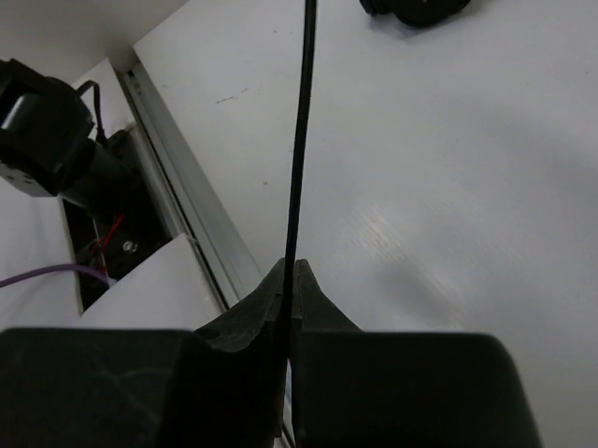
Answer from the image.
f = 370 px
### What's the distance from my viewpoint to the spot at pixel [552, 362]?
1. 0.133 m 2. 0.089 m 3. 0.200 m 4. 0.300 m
3.

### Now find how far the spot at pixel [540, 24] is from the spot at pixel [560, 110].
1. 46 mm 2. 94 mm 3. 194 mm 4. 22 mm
2.

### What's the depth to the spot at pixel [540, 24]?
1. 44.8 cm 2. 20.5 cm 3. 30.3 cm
3.

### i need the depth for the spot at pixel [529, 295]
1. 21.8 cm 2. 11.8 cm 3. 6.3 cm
1.

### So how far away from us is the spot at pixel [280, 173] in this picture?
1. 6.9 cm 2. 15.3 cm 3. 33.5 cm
3.

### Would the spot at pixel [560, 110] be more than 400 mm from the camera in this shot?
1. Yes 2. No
2.

